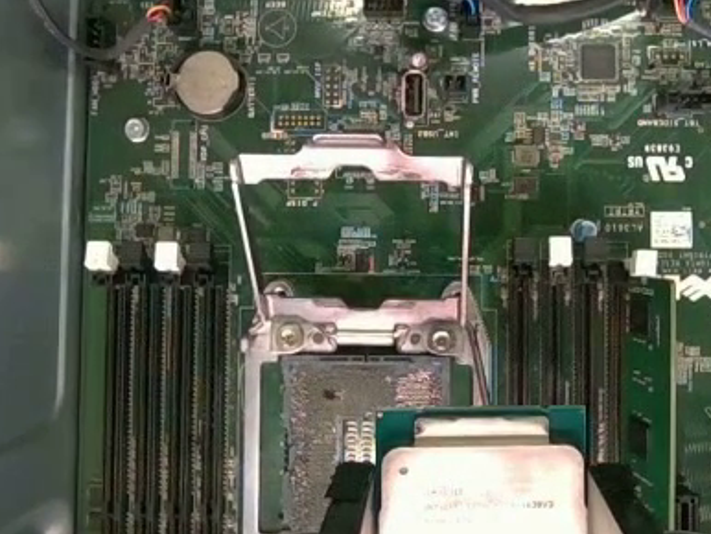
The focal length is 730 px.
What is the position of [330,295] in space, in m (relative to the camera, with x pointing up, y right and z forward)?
(-0.009, -0.007, 0.232)

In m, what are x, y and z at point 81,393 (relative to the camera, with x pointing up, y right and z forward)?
(-0.039, -0.084, 0.241)

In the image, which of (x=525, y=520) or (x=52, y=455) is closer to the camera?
(x=525, y=520)

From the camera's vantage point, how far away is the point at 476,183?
225 millimetres

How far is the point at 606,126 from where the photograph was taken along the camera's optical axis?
220 millimetres

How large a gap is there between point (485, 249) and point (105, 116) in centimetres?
12.8

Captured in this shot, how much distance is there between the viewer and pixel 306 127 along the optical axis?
0.760 feet

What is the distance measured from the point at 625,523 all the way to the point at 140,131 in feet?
0.60

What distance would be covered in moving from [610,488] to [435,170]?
0.12 meters

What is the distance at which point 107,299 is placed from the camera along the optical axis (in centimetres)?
23.6

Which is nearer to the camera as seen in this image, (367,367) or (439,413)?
(439,413)

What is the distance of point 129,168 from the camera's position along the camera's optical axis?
23.9 centimetres

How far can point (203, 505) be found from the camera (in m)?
0.24

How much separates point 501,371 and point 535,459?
0.251ft

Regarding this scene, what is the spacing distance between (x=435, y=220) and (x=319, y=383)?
0.06 metres

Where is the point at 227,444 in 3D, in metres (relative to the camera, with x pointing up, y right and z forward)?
(-0.054, -0.039, 0.236)

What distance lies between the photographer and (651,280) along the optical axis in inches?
7.75

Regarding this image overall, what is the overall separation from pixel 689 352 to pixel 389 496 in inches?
4.62

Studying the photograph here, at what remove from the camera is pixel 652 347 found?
0.20 meters

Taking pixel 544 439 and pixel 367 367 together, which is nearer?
pixel 544 439

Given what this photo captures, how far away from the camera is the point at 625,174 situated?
220 mm
